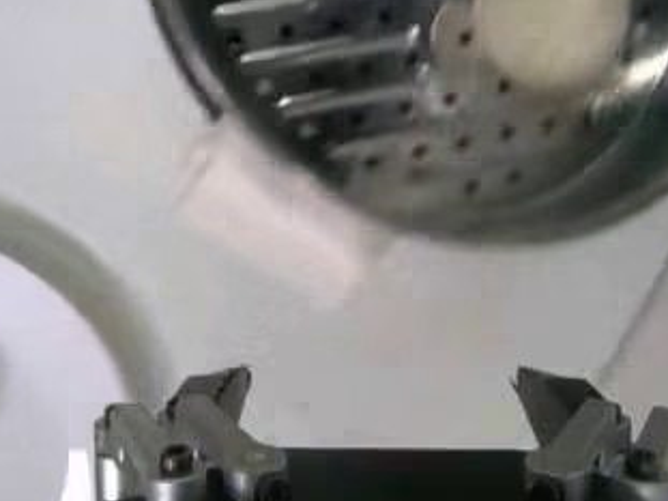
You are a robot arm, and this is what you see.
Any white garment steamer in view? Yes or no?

No.

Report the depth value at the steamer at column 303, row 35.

About 33.0 centimeters.

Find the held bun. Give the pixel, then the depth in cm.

No held bun in view, so I can't say.

